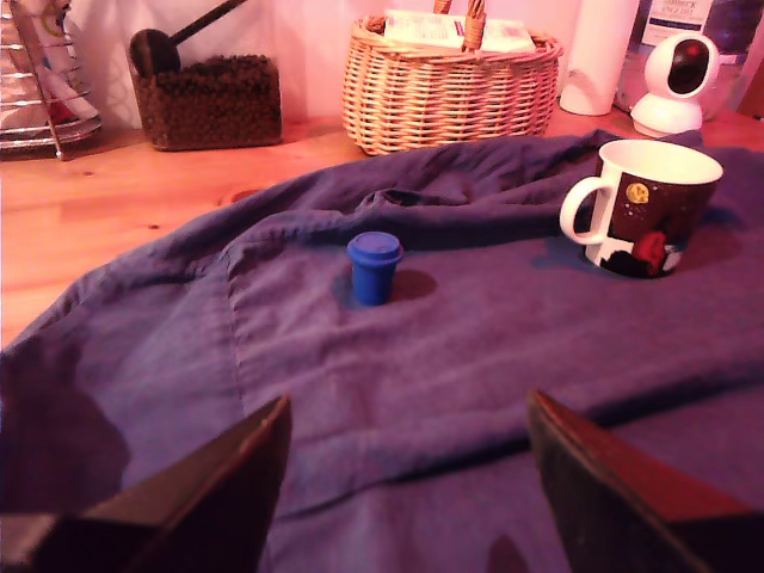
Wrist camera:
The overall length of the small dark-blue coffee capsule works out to 47 millimetres.
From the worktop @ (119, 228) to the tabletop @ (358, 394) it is 268 millimetres.
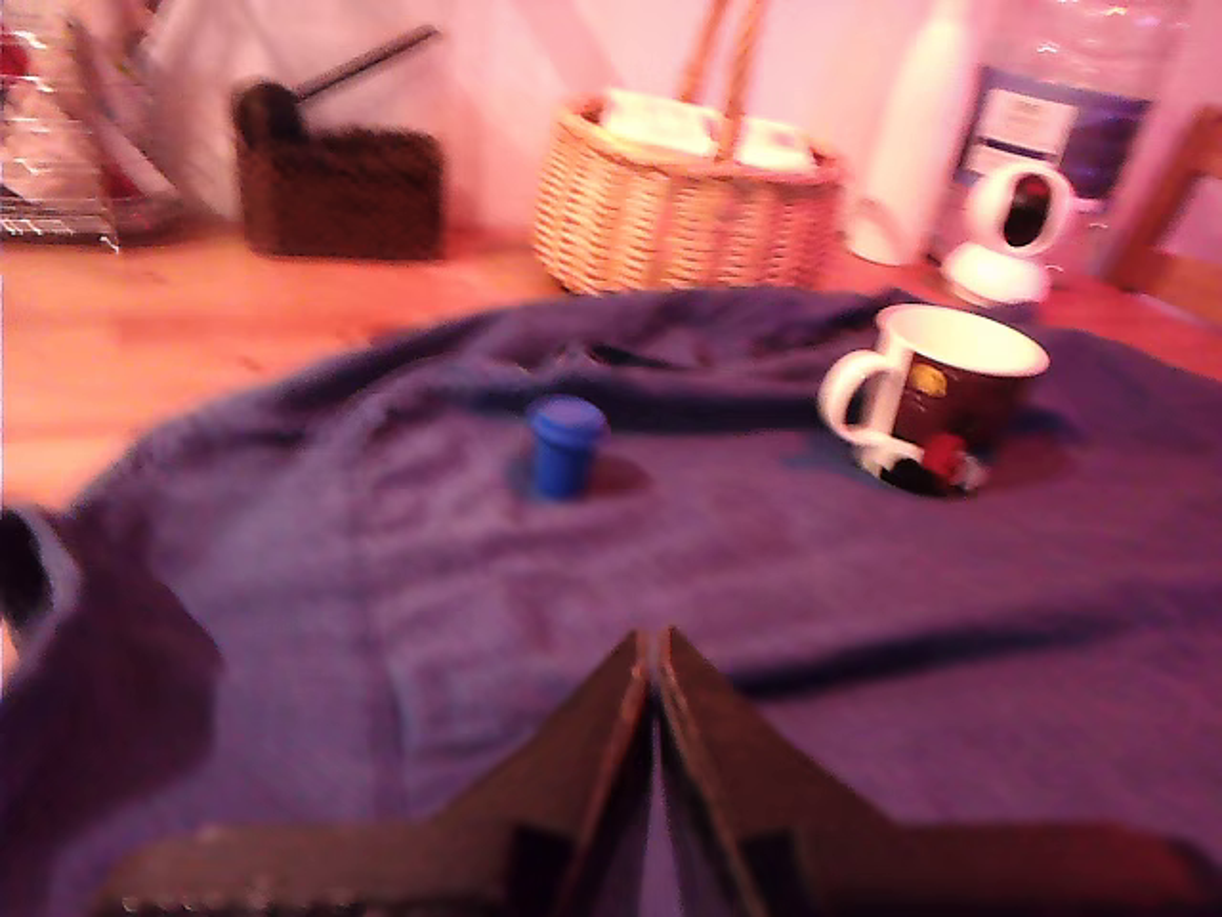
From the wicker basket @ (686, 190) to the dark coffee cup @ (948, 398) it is 222 millimetres.
